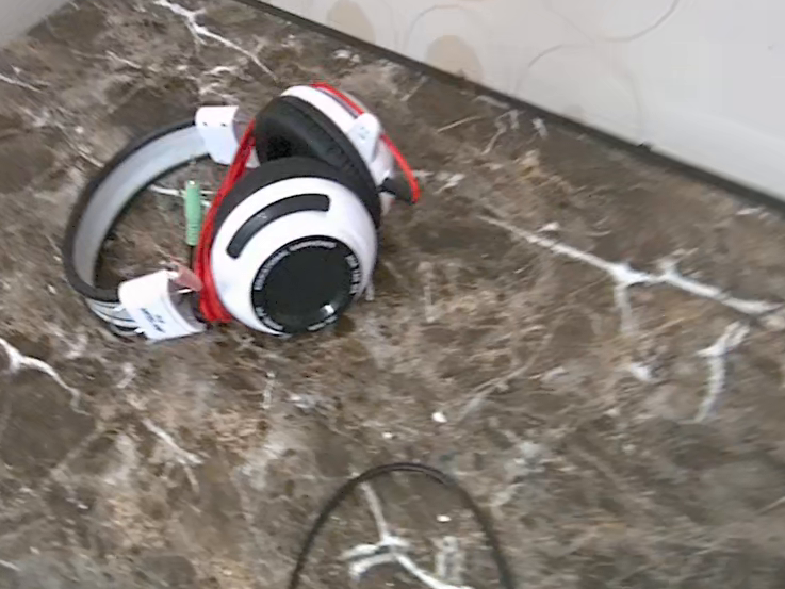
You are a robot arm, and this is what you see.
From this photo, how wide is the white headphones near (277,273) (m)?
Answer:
0.243
